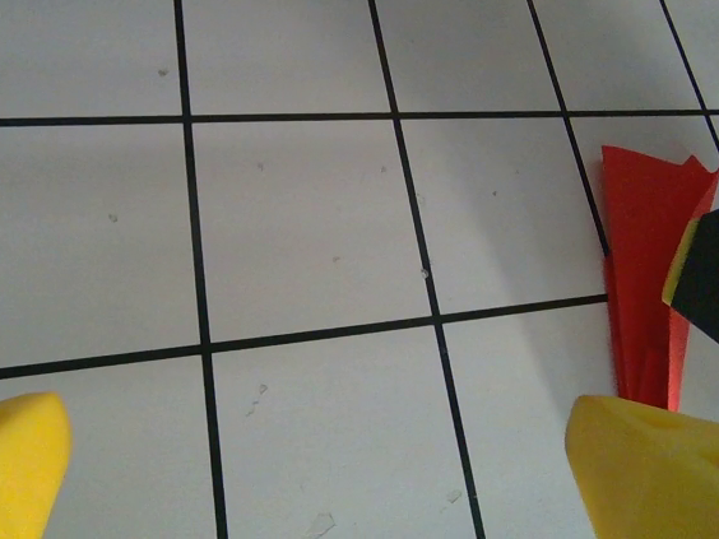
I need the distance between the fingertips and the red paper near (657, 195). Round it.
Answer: The gap is 26cm.
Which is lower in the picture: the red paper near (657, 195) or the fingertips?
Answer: The fingertips are lower in the picture.
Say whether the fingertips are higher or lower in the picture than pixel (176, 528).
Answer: The fingertips are higher in the picture.
